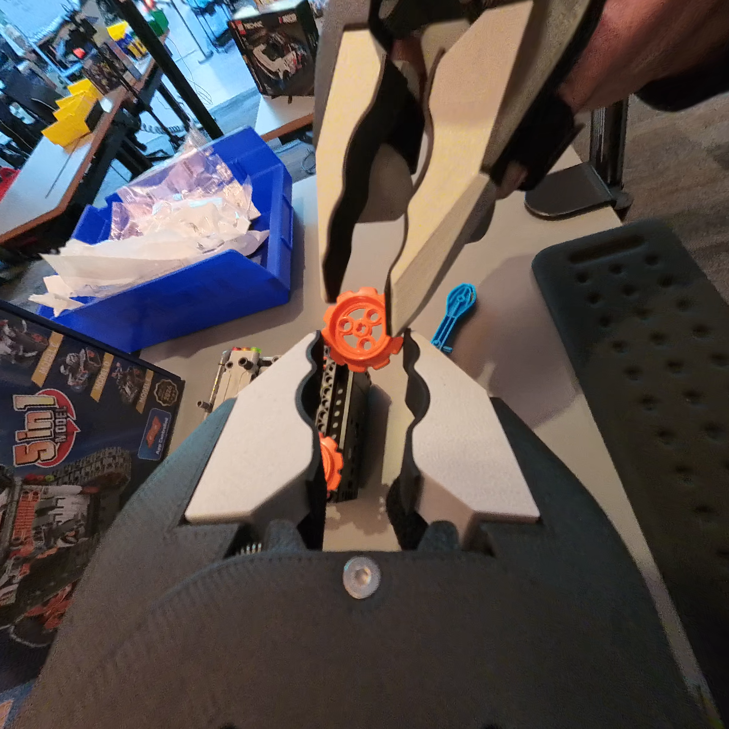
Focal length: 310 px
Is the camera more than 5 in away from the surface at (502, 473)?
No

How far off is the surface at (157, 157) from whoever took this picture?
104.9 in

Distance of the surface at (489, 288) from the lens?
11.5 in

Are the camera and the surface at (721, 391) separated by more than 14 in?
No

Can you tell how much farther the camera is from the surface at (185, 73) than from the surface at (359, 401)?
143.1 in

